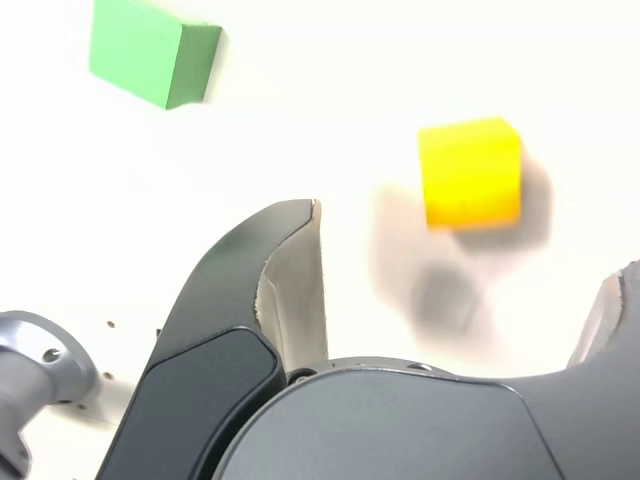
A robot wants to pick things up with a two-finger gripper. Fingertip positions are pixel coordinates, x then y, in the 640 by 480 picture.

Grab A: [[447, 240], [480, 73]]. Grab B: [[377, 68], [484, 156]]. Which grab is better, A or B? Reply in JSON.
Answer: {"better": "A", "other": "finger_hits_object"}

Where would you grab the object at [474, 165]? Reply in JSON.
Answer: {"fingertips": [[397, 172], [531, 156]]}

